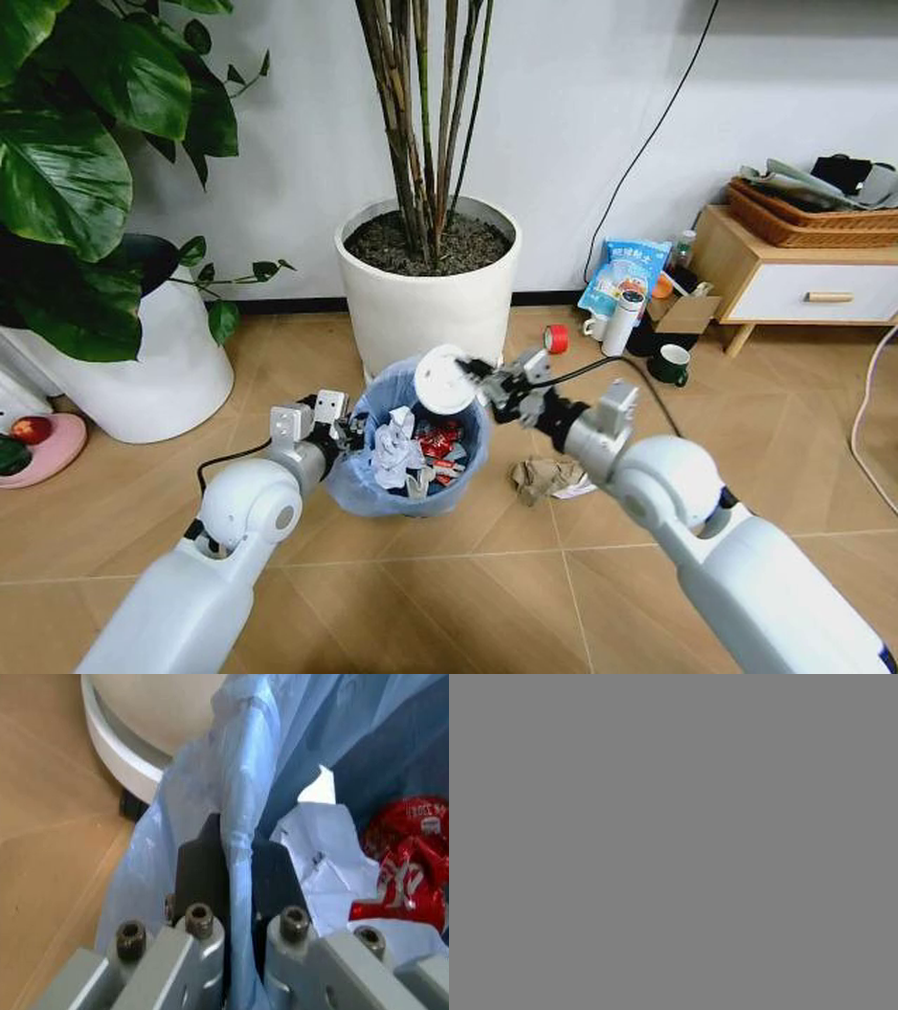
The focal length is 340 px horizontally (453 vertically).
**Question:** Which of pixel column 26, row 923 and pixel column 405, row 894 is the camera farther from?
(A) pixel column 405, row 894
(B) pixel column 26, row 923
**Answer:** B

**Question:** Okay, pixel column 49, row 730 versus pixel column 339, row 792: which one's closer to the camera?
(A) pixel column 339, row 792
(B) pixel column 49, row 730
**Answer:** A

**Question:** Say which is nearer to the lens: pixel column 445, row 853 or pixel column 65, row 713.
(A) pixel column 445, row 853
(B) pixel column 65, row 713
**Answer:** A

